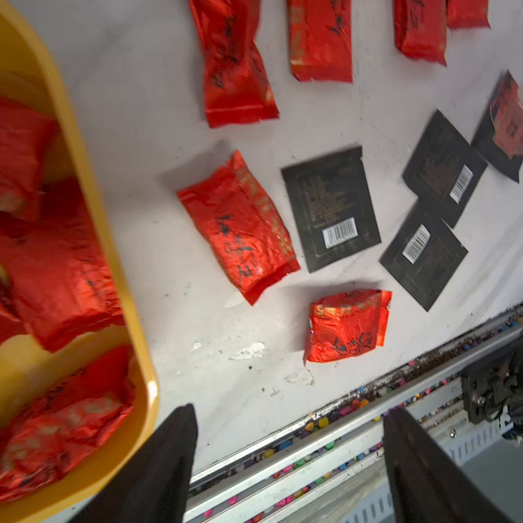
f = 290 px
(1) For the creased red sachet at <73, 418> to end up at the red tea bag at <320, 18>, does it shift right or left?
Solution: right
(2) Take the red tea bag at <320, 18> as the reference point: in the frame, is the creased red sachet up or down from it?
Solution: down
